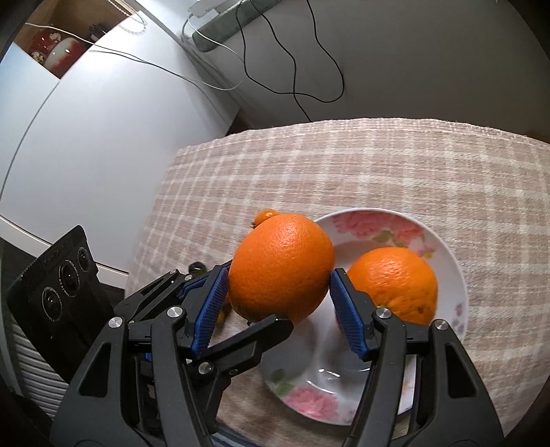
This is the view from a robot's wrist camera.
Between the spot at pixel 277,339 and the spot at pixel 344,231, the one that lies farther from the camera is the spot at pixel 344,231.
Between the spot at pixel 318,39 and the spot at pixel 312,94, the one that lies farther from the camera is the spot at pixel 312,94.
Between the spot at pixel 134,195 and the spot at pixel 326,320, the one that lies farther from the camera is the spot at pixel 134,195.
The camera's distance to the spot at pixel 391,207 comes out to 183 millimeters.
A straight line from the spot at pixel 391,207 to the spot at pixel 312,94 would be 468 millimeters long.
